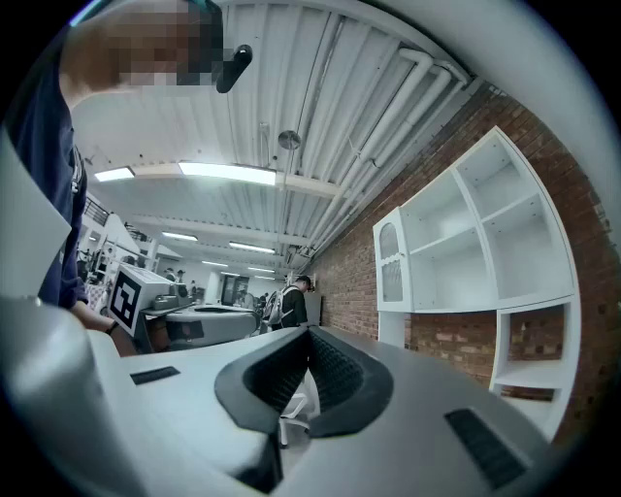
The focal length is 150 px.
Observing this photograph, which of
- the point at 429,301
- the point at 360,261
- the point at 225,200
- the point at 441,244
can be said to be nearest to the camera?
the point at 441,244

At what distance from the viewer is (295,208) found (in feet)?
8.670

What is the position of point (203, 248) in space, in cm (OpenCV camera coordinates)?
(-328.3, 3.1, 388.1)

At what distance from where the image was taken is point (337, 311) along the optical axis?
7.193 ft

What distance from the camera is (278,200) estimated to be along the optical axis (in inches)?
96.71

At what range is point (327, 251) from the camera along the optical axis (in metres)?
3.194

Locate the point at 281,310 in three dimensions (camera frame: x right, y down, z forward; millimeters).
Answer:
(-328, 701, 1560)

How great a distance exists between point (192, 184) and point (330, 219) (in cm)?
249.9

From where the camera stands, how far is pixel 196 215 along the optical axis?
2.979 meters

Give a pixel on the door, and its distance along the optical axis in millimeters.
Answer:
(391,264), 856 millimeters

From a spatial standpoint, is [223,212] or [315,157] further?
[223,212]

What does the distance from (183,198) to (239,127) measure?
7.193 feet

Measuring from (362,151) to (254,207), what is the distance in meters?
2.180

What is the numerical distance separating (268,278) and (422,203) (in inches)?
170.65

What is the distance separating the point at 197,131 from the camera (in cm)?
118.9

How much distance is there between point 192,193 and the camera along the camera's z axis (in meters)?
2.262

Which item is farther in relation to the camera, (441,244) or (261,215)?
(261,215)

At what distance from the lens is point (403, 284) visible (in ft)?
2.362
